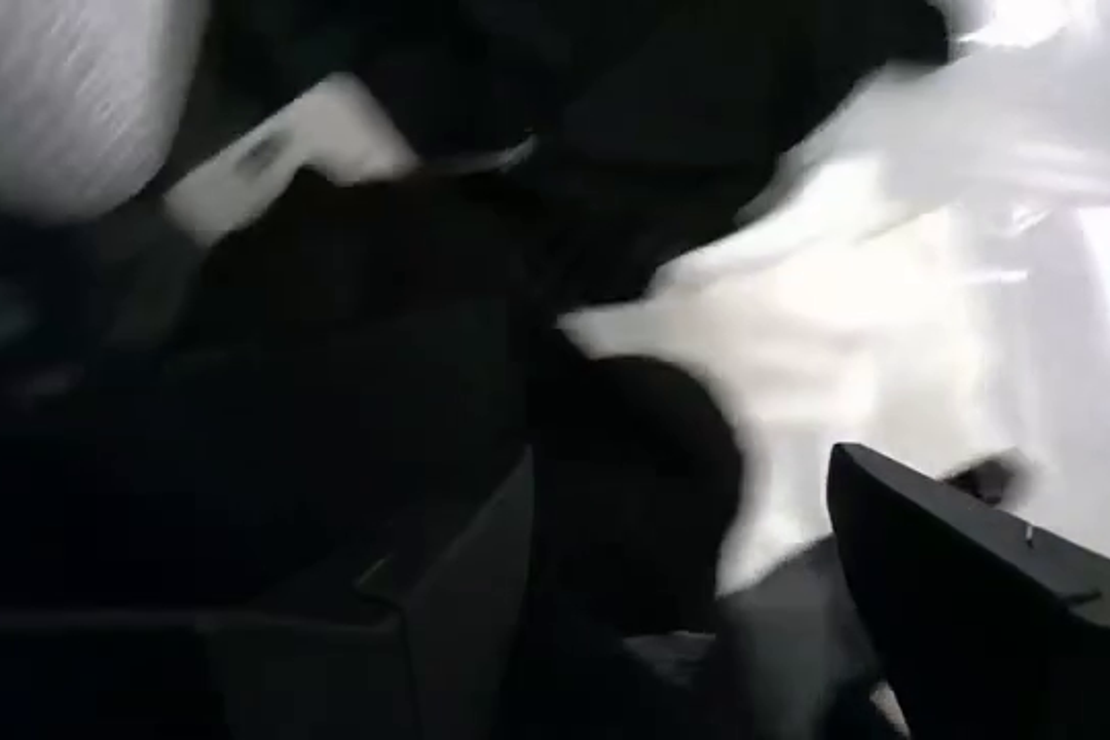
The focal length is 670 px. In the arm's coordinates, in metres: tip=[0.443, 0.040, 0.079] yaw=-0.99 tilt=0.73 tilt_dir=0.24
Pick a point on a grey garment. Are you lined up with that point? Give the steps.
Grey garment: pixel (77, 62)
Going straight down, the gripper lands at: (578, 525)
Gap right in the image ≈ -0.108 m
Gap up in the image ≈ 0.073 m
Image right, in the arm's axes = (cos(yaw), sin(yaw)) = (cos(-0.99), sin(-0.99)) = (0.549, -0.836)
Image up, in the arm's axes = (-sin(yaw), cos(yaw)) = (0.836, 0.549)
Move = gap right * image right + gap up * image up = -0.108 * (0.549, -0.836) + 0.073 * (0.836, 0.549) = (0.002, 0.130) m
Target = tip + move = (0.443, 0.040) + (0.002, 0.130) = (0.445, 0.170) m
Length of the move = sqrt(0.002^2 + 0.130^2) = 0.130 m
Lined up (within 0.02 m)? 0.130 >= 0.02, so no
